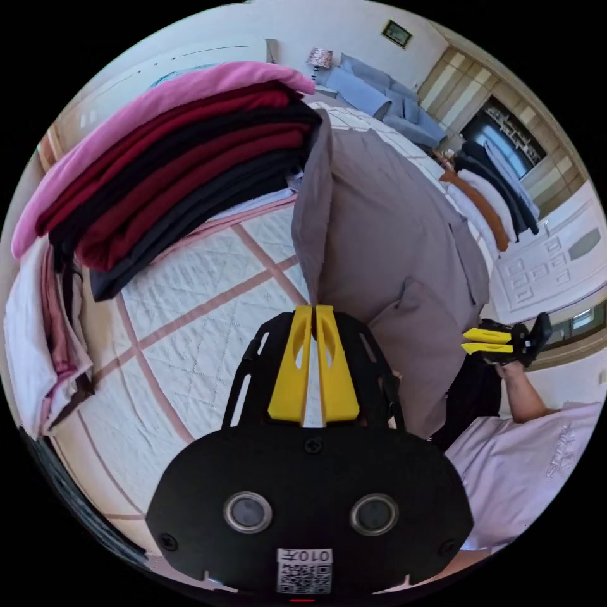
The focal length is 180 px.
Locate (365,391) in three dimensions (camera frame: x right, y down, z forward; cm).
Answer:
(2.5, 3.4, 6.8)

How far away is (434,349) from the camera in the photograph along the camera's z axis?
9.37 inches

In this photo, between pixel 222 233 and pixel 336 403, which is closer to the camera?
pixel 336 403

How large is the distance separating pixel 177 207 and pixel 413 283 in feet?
1.121

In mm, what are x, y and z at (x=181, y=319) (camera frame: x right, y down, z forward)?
(-145, 11, 177)

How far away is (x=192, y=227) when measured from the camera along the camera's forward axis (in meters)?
0.177

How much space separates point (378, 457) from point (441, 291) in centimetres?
34.4

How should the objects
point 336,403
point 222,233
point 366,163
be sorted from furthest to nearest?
point 366,163 → point 222,233 → point 336,403

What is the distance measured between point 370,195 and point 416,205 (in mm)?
150

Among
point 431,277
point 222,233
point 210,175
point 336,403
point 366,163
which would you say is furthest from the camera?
point 366,163

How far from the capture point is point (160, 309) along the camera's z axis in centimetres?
17.3

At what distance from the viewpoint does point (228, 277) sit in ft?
0.668

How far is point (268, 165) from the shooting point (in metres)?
0.170

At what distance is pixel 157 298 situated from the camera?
0.175m

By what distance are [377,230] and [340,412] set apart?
0.306 metres

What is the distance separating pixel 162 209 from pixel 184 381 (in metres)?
0.183

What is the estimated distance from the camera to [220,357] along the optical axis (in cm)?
17.7

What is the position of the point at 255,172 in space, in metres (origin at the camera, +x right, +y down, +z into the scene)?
(-0.060, -0.164, 0.171)

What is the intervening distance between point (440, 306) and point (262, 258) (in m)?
0.306

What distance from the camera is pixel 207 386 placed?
0.538 ft

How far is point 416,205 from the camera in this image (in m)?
0.348

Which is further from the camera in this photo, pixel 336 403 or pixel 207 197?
pixel 207 197
